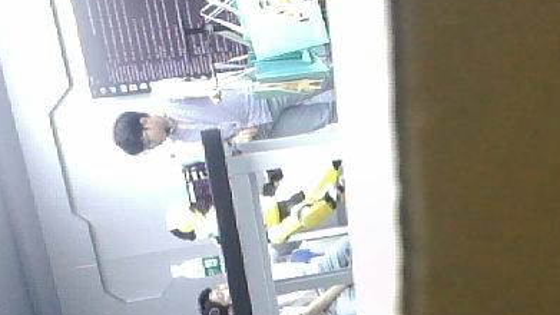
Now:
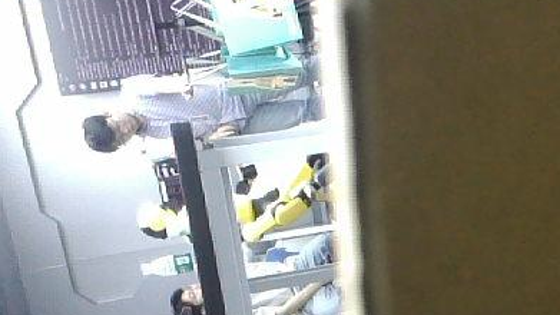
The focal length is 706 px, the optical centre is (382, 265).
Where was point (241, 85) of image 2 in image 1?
[268, 88]
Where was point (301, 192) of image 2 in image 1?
[326, 195]
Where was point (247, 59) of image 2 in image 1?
[273, 63]
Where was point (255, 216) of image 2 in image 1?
[281, 218]
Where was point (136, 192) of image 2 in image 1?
[165, 194]
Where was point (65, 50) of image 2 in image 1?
[96, 54]
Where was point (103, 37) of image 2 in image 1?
[133, 41]
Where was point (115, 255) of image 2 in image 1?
[144, 255]
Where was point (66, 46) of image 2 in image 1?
[97, 50]
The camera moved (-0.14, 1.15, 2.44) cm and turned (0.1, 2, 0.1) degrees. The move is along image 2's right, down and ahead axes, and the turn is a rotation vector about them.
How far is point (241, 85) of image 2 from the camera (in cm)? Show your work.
Match in image 1: (268, 88)
Lens distortion: small
Without the rotation = (268, 88) rotated by (-0.1, -2, -0.1) degrees = (242, 88)
Parallax in y = 88 - 85 = 3 px, too small to triangulate
Depth ~ 323.9 cm
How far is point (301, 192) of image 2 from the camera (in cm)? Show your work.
Match in image 1: (326, 195)
Lens distortion: small
Without the rotation = (326, 195) rotated by (-0.1, -2, -0.1) degrees = (301, 196)
Parallax in y = 196 - 192 = 4 px, too small to triangulate
Depth ~ 346.5 cm
